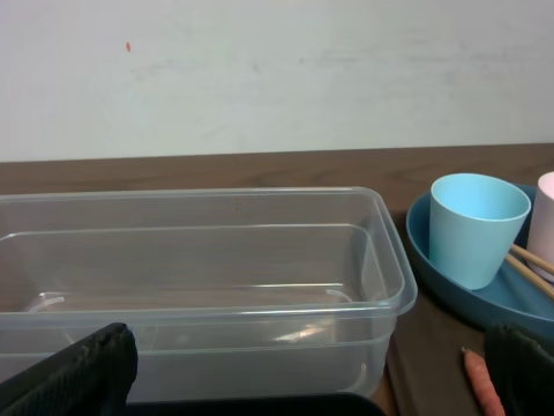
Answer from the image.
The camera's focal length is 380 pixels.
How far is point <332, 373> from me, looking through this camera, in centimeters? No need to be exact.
Depth: 23 centimeters.

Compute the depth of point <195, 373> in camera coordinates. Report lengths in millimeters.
Point <195, 373> sits about 227 millimeters away.

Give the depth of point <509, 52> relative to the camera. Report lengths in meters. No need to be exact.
Around 0.54 meters.

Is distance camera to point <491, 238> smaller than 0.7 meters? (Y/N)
Y

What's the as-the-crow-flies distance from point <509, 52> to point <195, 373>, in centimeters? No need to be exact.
~61 centimeters

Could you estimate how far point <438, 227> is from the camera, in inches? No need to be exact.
The camera is 12 inches from point <438, 227>.

